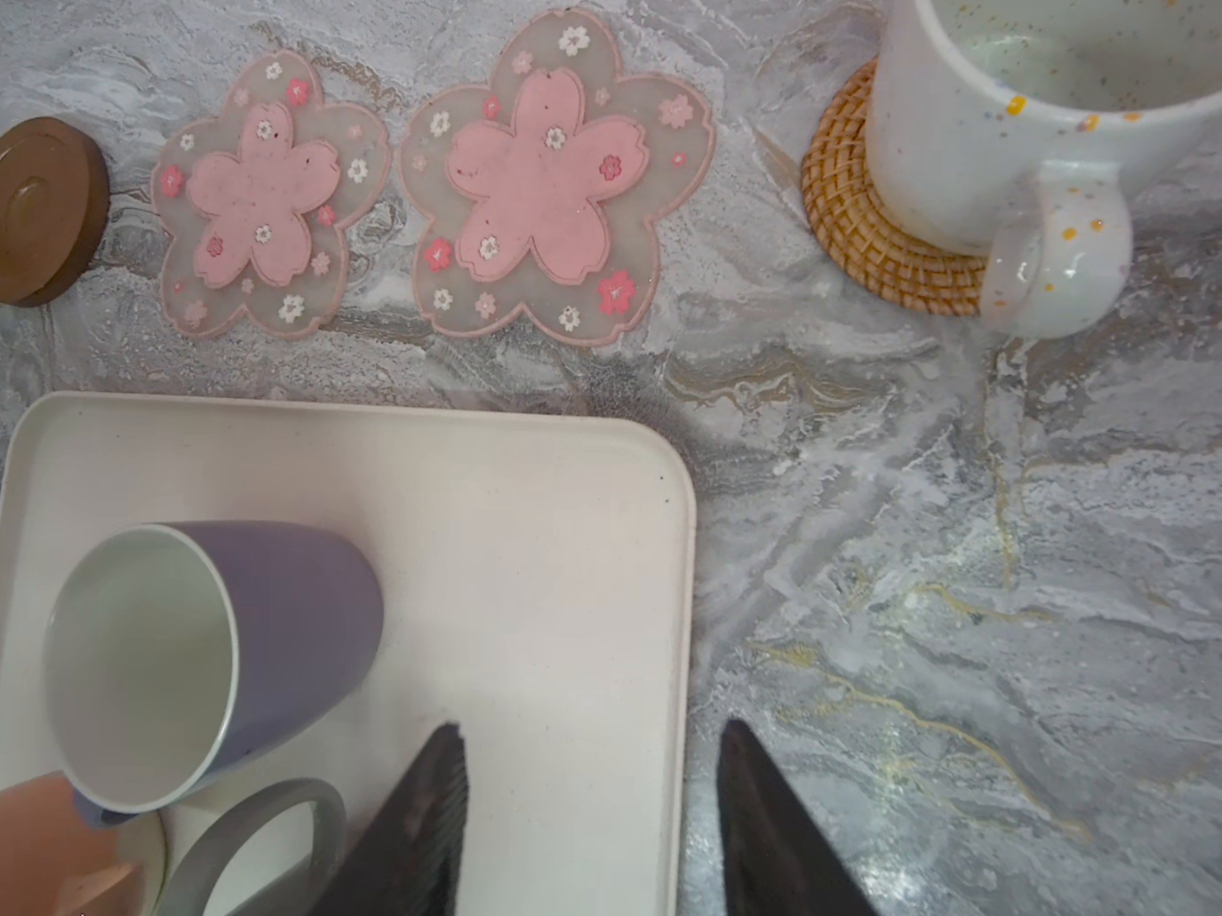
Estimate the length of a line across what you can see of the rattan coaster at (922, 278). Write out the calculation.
Actual span ≈ 8.9 cm
Edges: (824, 112), (938, 314)
Span in the image = sqrt((938 - 824)^2 + (314 - 112)^2) = 232 px
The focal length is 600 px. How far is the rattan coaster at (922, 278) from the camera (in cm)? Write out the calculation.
Depth = focal length * actual span / span in the image = 600 * 8.9 / 232 = 23.0 cm
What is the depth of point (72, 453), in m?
0.337
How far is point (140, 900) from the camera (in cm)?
23.7
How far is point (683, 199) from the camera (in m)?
0.261
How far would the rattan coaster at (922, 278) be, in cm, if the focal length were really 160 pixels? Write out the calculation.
Depth = focal length * actual span / span in the image = 160 * 8.9 / 232 = 6.1 cm
